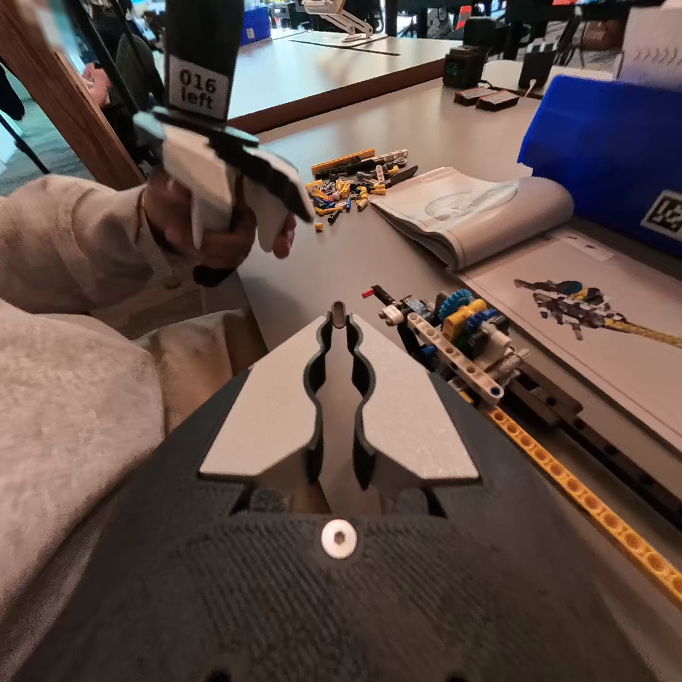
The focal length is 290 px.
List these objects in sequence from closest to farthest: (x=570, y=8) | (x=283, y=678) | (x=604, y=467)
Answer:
(x=283, y=678) < (x=604, y=467) < (x=570, y=8)

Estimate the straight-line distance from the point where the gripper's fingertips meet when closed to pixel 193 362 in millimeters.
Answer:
167

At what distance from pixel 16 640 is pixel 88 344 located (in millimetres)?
141

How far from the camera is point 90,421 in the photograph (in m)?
0.150

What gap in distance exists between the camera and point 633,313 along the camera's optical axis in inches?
8.04

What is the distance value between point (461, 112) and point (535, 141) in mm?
304

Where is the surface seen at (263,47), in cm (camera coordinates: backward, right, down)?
(-127.3, -34.4, -130.6)

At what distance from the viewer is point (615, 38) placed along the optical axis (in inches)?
110.76

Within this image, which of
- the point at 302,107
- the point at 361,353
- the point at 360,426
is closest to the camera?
the point at 360,426

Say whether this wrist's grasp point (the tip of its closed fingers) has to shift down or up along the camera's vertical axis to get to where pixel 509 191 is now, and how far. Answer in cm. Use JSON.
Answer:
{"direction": "up", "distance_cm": 12.7}

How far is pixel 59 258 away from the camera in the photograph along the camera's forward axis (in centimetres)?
26.6

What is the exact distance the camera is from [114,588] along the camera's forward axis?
0.047 metres

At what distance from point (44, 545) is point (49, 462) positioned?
32 millimetres

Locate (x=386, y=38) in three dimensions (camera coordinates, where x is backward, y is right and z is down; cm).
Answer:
(-96.2, 15.2, -101.6)

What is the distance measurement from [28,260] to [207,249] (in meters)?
0.180

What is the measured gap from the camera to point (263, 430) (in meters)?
0.074

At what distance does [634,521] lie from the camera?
136mm

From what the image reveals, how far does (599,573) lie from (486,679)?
0.478ft

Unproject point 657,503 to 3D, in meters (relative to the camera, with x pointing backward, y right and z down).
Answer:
(-0.131, 0.144, 0.074)

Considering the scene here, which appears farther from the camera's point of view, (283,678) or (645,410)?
(645,410)

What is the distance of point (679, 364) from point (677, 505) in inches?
3.84

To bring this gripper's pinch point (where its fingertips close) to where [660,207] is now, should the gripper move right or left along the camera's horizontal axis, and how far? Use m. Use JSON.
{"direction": "right", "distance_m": 0.253}

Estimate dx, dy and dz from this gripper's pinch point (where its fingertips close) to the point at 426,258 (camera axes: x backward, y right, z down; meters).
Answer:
(-0.125, 0.082, -0.066)

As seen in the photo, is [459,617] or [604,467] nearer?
[459,617]

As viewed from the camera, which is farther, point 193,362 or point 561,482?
point 193,362

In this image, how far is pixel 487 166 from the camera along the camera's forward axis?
374mm

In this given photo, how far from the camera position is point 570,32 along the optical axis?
1.554ft
